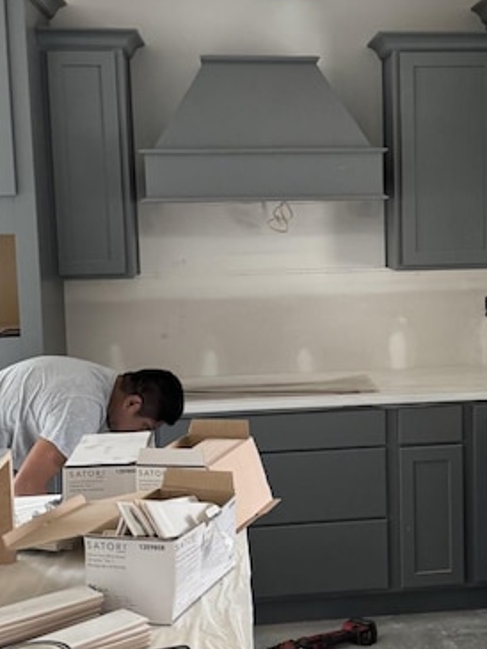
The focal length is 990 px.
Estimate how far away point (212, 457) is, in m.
2.426
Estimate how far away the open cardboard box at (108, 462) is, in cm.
221.1
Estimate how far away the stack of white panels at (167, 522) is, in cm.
181.3
